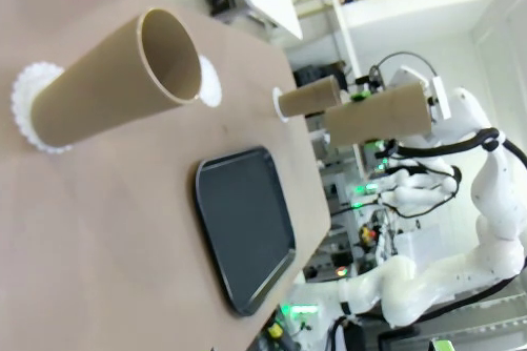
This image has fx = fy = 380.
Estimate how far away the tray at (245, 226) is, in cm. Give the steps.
Physical size ≈ 26.1 cm
Edges: (226, 156), (266, 294)
Size in the image = √((266 - 226)² + (294 - 156)²) = 144 px
Distance from the camera = focal length × physical size / size in the image = 380 × 26.1 / 144 = 68.9 cm
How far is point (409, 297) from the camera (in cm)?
100.1
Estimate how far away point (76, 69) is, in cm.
26.2
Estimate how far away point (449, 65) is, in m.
4.636
